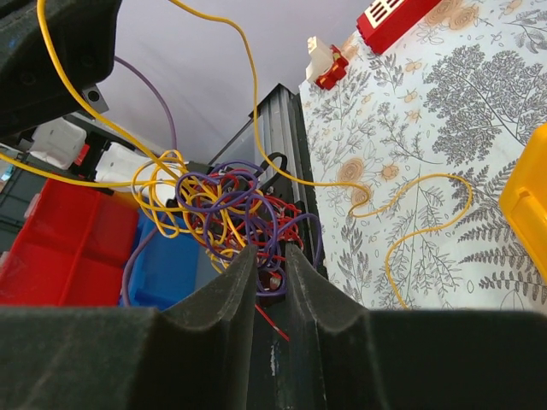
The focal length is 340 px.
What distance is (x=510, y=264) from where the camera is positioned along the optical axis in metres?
0.23

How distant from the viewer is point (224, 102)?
0.66m

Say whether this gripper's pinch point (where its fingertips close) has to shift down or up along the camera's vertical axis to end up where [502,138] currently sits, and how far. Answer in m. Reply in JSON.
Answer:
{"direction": "up", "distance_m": 0.076}

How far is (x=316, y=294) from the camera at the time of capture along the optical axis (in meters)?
0.09

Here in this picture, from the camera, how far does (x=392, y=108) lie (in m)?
0.39

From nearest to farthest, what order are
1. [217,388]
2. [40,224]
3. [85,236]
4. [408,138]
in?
[217,388] < [408,138] < [40,224] < [85,236]

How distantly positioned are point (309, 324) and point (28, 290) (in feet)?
1.63

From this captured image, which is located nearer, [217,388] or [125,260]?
[217,388]

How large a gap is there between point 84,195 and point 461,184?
54.7 centimetres

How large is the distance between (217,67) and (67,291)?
1.429 feet

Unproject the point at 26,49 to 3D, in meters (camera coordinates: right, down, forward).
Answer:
(-0.098, -0.063, 0.132)

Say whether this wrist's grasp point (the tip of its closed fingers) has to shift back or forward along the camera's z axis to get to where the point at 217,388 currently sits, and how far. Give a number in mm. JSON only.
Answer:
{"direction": "back", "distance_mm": 82}

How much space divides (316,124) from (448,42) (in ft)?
0.63

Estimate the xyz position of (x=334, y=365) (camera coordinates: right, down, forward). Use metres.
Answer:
(0.010, 0.025, 0.053)

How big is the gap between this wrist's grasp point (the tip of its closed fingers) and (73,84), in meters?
0.14

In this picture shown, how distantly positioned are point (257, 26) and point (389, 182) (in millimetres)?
371

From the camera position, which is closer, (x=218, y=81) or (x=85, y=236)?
(x=85, y=236)

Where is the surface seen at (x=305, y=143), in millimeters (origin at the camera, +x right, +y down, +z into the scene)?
(47, -98, 499)

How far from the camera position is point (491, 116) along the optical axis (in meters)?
0.29

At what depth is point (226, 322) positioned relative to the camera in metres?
0.07

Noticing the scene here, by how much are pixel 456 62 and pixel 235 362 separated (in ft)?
1.22

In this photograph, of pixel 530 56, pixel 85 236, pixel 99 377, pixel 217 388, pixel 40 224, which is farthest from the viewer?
pixel 85 236

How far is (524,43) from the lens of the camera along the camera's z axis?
291 millimetres

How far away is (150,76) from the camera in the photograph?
608 mm

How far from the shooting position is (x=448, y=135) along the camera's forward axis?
313 mm

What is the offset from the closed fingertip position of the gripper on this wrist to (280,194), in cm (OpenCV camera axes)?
(1.1, -4.0, 33.7)
